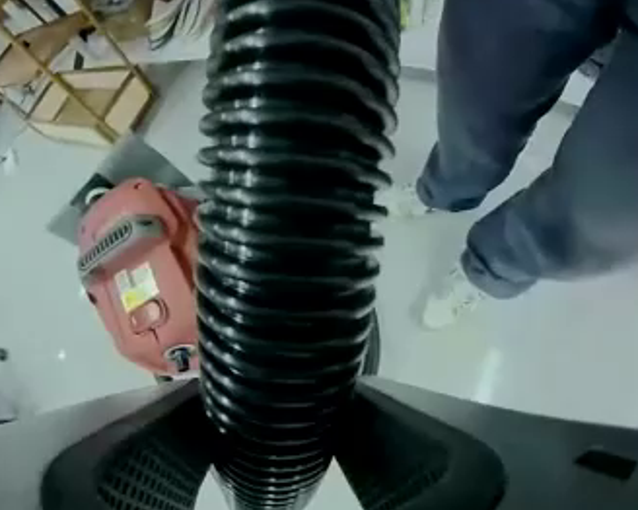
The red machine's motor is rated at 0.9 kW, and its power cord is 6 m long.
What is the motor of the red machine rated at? The red machine's motor is rated at 0.9 kW.
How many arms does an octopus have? An octopus has eight arms.
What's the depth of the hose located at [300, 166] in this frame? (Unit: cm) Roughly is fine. 6
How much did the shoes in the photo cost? The photo doesn't show what the shoes cost, so I can't tell.
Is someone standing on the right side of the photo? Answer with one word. Yes
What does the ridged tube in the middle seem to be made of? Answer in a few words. Black plastic
